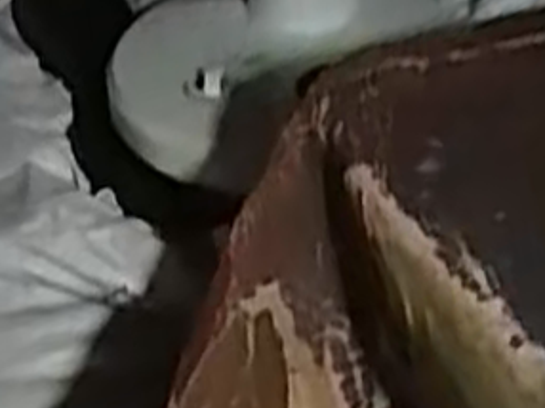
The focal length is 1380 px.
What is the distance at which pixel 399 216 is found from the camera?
1.918 ft

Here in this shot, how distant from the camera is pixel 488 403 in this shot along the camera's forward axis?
51.8 cm

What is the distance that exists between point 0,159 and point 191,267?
0.438 ft

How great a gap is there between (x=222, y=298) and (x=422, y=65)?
0.481 ft

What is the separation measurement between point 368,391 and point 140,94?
10.64 inches

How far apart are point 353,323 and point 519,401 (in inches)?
5.18

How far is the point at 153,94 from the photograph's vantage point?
0.80 m

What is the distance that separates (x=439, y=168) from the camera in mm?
607

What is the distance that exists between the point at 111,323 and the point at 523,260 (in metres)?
0.29

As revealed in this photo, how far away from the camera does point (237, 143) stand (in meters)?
0.80

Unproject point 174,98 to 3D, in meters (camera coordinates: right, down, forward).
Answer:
(-0.056, -0.060, 0.797)

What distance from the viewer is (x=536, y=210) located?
1.934 feet

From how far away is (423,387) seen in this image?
0.57 metres

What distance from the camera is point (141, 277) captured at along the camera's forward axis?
764mm

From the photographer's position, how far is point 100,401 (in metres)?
0.79

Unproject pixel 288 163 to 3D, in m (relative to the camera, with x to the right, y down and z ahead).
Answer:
(0.008, -0.019, 0.649)

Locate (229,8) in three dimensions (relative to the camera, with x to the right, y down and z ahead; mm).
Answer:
(-28, -127, 905)

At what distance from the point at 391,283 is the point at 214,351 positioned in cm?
9.9
